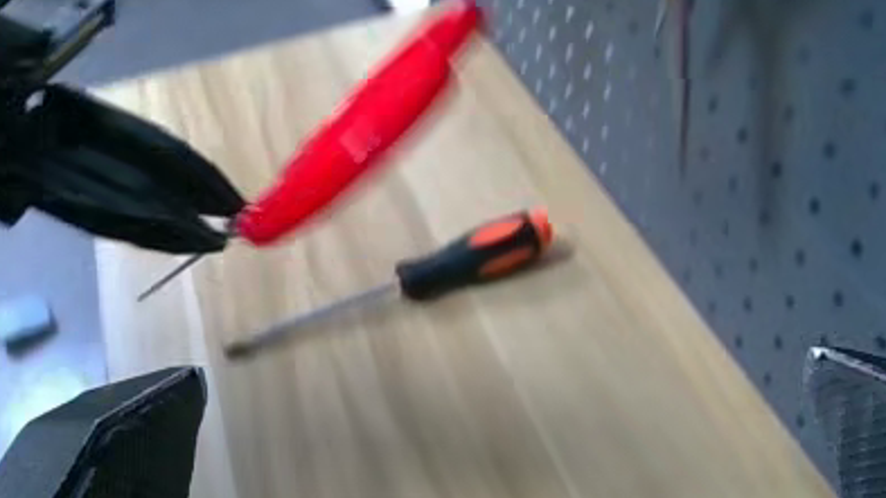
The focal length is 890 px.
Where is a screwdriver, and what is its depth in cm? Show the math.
Pixel: (501, 246)
Edges: (231, 355), (552, 227)
Apparent size = sqrt((552 - 231)**2 + (355 - 227)**2) = 346 px
True size ~ 18.0 cm
Distance = focal length * true size / apparent size = 890 * 18.0 / 346 = 46.3 cm
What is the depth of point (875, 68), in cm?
26.3
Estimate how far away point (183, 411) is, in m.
0.096
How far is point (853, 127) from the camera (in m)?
0.280
